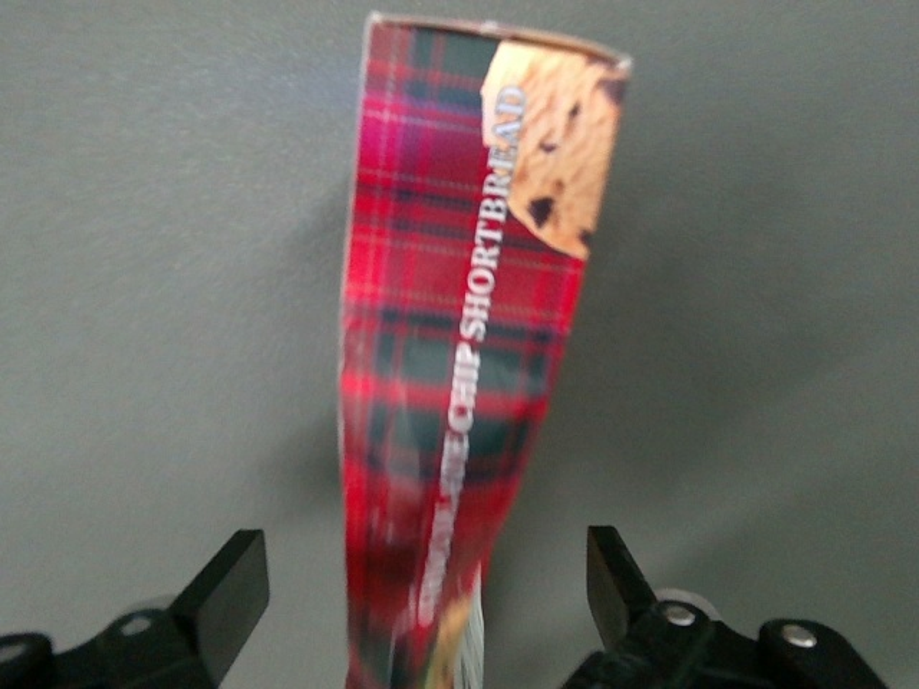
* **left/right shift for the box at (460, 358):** right: 0.011m
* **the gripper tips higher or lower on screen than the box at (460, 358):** lower
